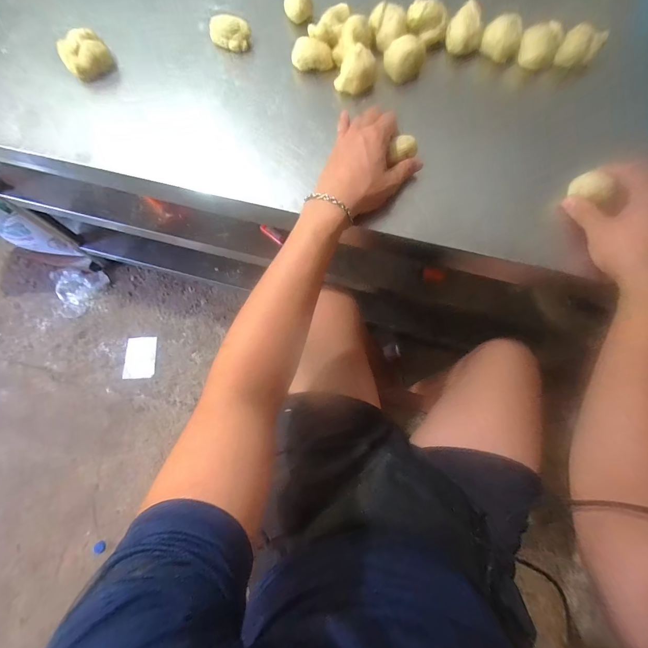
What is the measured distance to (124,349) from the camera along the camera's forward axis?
1147mm

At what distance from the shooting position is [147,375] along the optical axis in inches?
44.41

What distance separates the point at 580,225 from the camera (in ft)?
1.293

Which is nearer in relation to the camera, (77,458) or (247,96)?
(247,96)

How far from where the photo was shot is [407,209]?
42.1 centimetres

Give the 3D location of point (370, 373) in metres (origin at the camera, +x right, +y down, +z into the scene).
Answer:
(0.087, 0.092, 0.602)

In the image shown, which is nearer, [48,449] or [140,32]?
[140,32]

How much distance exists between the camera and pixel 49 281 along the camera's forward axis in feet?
3.970

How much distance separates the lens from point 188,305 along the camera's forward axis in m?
1.205

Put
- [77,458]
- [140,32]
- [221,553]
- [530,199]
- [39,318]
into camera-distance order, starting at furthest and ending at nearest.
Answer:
[39,318] > [77,458] > [140,32] > [530,199] > [221,553]

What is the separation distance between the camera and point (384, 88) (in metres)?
0.463

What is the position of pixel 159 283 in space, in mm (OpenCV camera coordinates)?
(-623, -153, 1218)

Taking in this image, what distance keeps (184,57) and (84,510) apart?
125.6 centimetres

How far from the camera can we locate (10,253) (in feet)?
4.006

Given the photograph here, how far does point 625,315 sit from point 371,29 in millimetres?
505

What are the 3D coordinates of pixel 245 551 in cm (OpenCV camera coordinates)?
(-5.5, 16.1, 22.7)

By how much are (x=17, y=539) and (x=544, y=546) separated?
1.422 m

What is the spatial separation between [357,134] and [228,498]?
1.266ft

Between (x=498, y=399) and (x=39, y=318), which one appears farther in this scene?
(x=39, y=318)

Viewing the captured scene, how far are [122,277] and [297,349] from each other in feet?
3.740

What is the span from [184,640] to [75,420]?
1211mm

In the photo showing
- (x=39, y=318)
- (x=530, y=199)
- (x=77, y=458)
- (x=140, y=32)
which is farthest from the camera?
(x=39, y=318)

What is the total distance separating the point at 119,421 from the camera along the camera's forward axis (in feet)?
3.598
